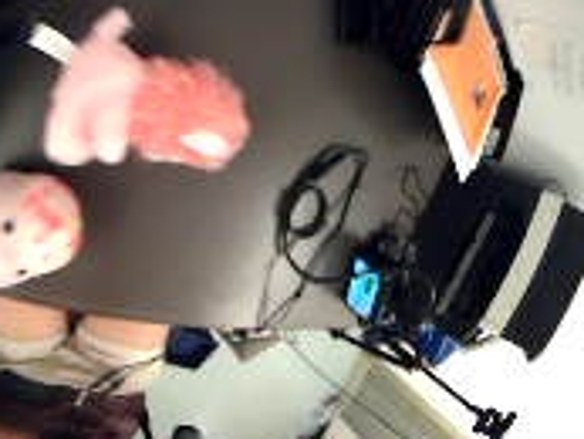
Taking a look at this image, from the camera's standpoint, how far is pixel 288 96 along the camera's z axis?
283 millimetres

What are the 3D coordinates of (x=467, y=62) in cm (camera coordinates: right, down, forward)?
(26.2, -23.9, 29.5)

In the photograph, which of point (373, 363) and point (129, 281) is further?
point (373, 363)

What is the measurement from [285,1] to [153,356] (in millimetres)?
593

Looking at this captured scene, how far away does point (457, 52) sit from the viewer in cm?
27.3

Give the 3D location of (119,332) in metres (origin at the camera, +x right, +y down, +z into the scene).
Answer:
(-0.305, 0.197, 0.370)

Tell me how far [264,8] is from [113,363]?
58.7 centimetres

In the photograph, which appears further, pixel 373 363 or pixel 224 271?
pixel 373 363

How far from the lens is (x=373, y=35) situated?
0.830 ft

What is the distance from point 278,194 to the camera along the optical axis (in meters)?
0.33

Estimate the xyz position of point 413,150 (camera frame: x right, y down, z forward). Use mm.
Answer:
(228, -132, 444)

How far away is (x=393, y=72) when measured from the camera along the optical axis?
1.137ft

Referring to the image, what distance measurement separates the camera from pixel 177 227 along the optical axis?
27.2cm

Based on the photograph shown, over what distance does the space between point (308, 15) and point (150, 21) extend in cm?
17.7

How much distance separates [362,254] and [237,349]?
95.9cm

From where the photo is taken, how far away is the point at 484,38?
296 millimetres

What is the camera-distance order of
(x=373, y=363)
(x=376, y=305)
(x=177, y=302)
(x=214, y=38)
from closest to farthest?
(x=214, y=38) < (x=177, y=302) < (x=376, y=305) < (x=373, y=363)

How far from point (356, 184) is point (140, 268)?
318 millimetres

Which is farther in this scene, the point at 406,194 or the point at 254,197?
the point at 406,194

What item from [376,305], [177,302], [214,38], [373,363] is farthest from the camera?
[373,363]

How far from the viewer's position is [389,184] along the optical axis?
443 mm

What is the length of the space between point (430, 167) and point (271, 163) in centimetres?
37.2

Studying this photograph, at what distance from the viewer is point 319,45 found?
0.27 meters
